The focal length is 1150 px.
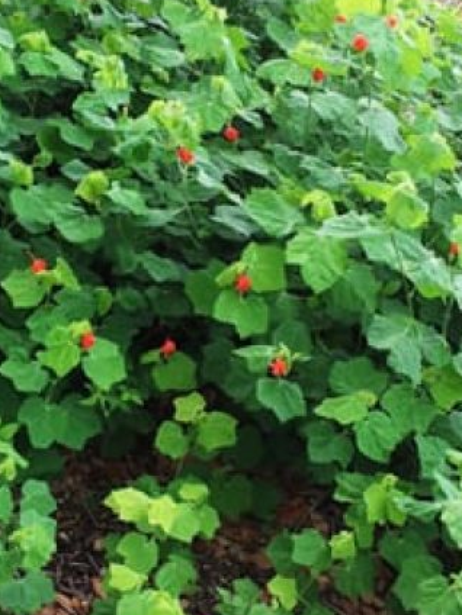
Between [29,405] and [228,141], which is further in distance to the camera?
[228,141]

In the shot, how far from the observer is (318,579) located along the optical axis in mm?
2378

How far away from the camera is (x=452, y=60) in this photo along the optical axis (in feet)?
9.34

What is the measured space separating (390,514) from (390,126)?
830mm

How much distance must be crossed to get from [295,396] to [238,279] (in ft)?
0.81

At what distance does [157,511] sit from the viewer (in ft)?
6.36

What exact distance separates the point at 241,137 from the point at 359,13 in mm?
398

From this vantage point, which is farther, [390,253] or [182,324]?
[182,324]

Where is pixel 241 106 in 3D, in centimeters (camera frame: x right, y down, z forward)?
(2, -44, 248)

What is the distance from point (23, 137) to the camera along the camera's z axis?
105 inches

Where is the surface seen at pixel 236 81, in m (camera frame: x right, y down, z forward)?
(0.01, -0.50, 2.52)

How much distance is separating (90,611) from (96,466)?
39 centimetres

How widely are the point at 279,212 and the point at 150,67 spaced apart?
74 cm

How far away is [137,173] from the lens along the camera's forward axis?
8.03ft

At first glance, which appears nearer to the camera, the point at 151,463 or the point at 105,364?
the point at 105,364

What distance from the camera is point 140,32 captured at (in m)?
2.89

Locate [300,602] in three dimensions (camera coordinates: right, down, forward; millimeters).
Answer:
(137, 586, 2286)

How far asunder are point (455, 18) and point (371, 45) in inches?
21.5

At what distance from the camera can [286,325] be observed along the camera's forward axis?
223 cm

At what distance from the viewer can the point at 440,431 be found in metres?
2.23

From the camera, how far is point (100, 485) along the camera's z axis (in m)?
2.49
